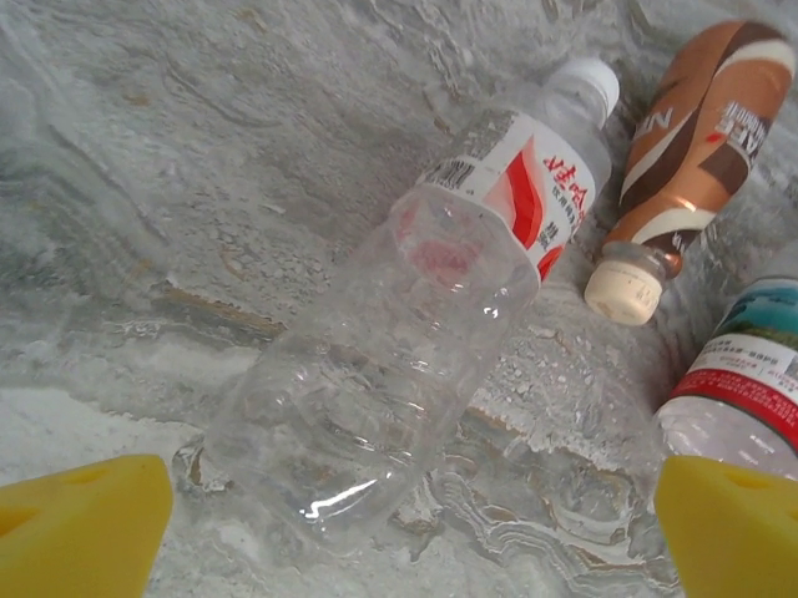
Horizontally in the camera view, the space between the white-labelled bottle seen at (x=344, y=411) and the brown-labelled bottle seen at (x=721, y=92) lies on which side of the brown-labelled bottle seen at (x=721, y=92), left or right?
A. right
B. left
B
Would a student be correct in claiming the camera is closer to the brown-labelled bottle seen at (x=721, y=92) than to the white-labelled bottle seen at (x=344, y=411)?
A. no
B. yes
A
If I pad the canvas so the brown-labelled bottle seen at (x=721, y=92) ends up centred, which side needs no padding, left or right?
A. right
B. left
B
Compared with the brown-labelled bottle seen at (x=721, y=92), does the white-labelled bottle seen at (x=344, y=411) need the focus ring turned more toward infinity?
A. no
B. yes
A
